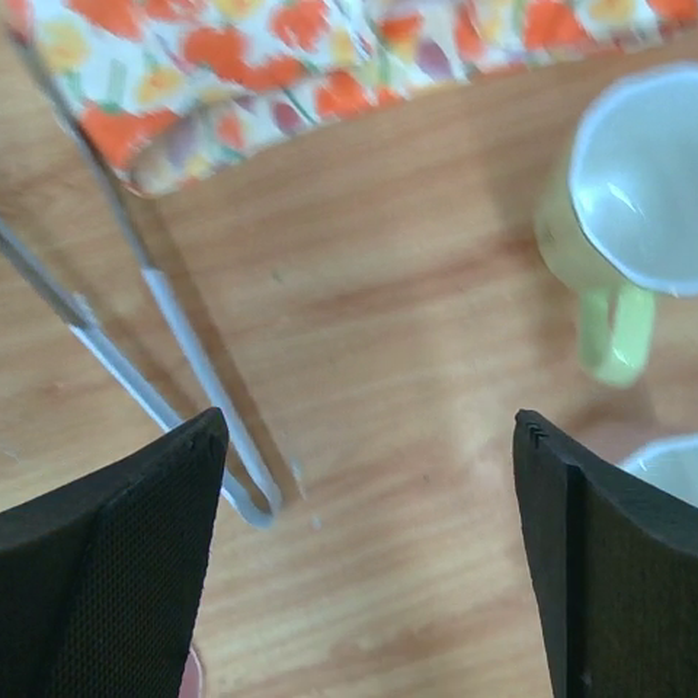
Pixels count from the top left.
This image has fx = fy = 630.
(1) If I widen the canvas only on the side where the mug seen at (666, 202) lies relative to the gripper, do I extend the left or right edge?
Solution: Right
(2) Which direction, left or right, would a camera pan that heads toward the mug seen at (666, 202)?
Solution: Right
